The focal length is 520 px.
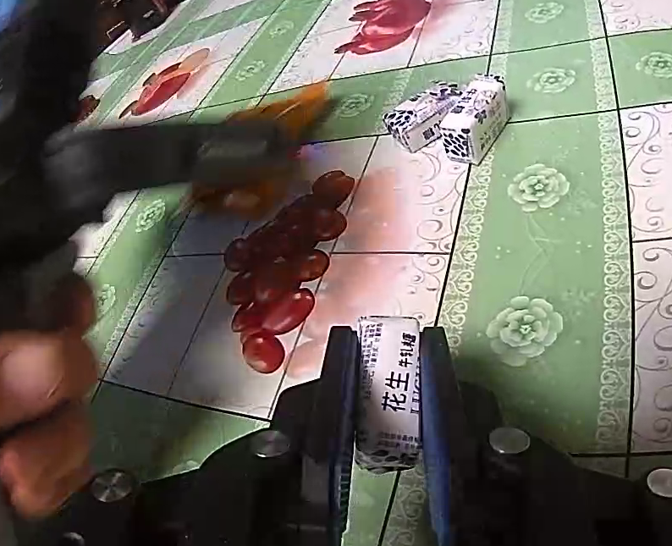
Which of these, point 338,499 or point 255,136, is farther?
point 255,136

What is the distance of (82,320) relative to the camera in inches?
5.39

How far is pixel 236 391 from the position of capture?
17.5 centimetres

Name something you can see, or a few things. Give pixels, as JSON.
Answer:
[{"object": "orange packet", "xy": [297, 117]}]

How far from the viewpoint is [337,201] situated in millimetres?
213

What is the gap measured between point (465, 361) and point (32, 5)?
0.152 metres

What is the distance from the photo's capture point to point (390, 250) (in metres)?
0.185

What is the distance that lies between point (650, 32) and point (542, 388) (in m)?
0.183

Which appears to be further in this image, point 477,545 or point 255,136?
point 255,136

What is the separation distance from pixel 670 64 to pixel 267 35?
29.6 cm

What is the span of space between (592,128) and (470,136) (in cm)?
5.0

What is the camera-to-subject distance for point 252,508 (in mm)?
66

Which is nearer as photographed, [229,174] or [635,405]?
[635,405]

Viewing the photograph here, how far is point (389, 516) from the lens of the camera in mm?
129

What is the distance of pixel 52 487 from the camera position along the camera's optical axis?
12.0 cm

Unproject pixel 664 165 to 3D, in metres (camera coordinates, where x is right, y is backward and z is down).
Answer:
(0.114, -0.152, -0.035)

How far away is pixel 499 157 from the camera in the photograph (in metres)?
0.191

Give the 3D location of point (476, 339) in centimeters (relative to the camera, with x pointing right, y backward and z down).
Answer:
(4.1, -15.1, 2.0)
